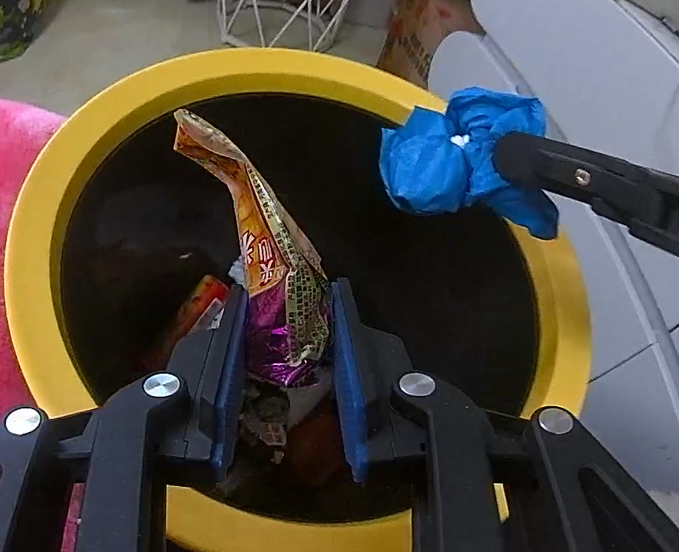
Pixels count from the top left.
Tell me the distance between the camera and the round yellow-rimmed black bin @ (x=41, y=195). [centimeters]
Answer: 15.2
Do you think the scrunched blue disposable glove @ (x=455, y=158) or the spot at pixel (x=623, y=47) is closer to the camera?
Answer: scrunched blue disposable glove @ (x=455, y=158)
How much is the distance from the scrunched blue disposable glove @ (x=455, y=158) to the spot at pixel (x=50, y=116)? [centimeters]
Answer: 24.6
What depth does the camera see the crumpled orange-and-purple foil snack wrapper @ (x=277, y=269) at? [centimeters]
Answer: 11.0
camera to the spot at pixel (x=310, y=340) distance pls
[centimeters]
Answer: 11.2
The spot at pixel (x=384, y=111) is how far from the camera? [centimeters]
Answer: 27.0
